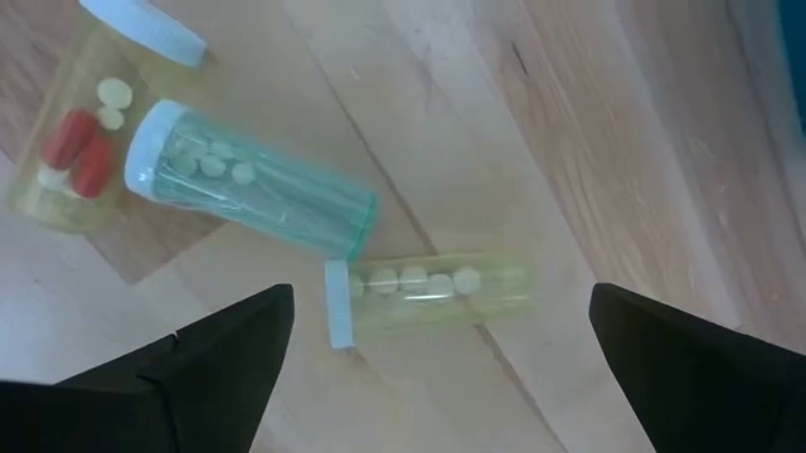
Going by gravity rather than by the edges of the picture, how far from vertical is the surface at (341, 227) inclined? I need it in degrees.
about 80 degrees
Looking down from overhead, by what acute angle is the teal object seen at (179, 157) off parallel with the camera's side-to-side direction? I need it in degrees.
about 27 degrees
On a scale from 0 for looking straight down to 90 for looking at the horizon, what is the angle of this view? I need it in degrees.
about 17 degrees
